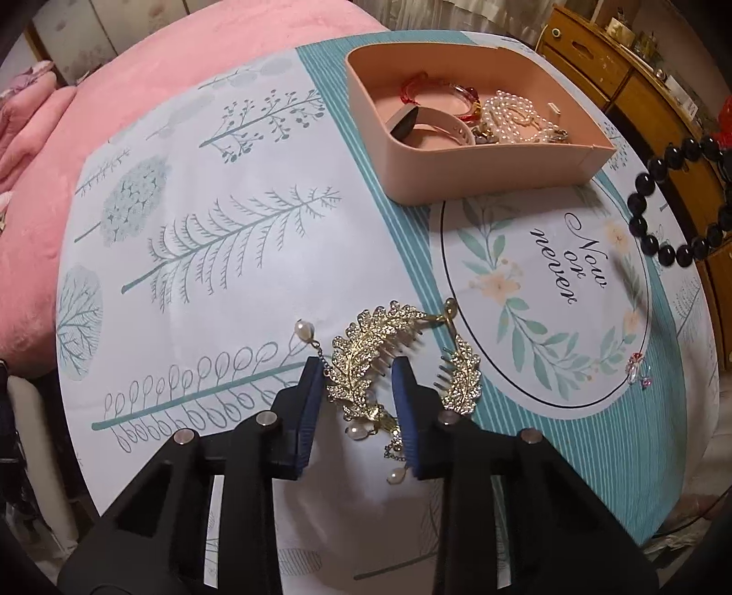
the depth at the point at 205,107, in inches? 7.9 inches
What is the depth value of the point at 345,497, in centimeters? 11.0 centimeters
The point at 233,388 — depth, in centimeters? 12.8 centimeters
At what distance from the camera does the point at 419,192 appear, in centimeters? 14.5 centimeters
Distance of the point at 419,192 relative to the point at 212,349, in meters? 0.141 meters
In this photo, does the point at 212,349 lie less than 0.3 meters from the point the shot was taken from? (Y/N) Y
